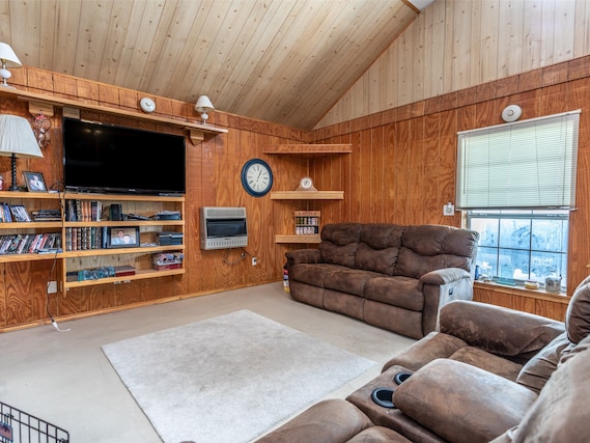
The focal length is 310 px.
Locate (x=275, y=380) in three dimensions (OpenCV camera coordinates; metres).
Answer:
(-0.14, 1.12, 2.17)

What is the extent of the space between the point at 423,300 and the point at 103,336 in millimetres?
3019

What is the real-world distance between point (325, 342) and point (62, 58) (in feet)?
12.6

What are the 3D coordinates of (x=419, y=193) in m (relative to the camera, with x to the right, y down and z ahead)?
(1.64, -0.37, 4.04)

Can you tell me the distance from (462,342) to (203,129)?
374 cm

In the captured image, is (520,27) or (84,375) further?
(520,27)

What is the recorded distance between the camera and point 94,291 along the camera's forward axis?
11.7ft

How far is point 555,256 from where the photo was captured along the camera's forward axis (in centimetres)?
306

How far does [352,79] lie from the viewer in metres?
4.66

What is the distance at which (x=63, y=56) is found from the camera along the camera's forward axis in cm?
313

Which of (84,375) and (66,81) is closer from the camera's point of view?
(84,375)

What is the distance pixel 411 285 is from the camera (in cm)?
298

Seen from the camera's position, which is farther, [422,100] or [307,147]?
[307,147]

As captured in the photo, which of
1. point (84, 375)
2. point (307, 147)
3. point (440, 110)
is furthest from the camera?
point (307, 147)

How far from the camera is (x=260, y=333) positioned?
2960mm

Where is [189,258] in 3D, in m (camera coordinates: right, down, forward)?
(-1.47, 0.52, 4.28)

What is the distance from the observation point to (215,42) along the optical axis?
3.49m

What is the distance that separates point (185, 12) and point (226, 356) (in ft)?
10.8

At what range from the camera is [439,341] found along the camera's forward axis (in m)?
1.71

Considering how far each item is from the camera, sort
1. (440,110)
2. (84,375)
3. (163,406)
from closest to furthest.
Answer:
1. (163,406)
2. (84,375)
3. (440,110)

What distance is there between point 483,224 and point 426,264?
902 mm

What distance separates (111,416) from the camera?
1807 millimetres

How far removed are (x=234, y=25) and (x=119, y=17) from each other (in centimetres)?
112
